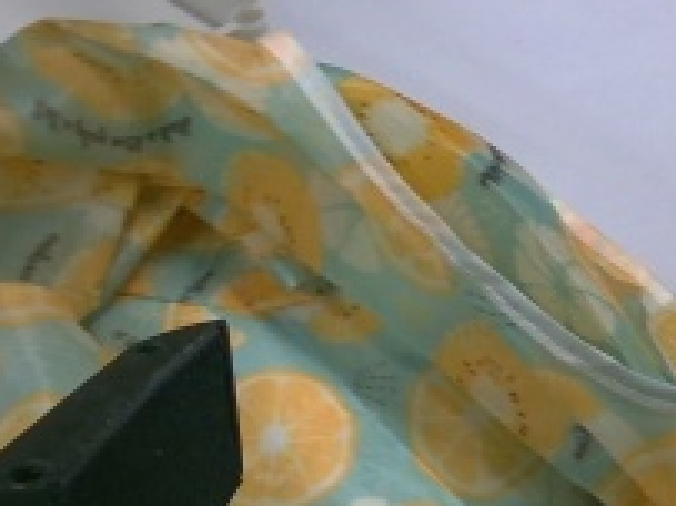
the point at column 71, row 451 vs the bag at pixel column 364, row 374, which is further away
The more distant is the bag at pixel column 364, row 374.
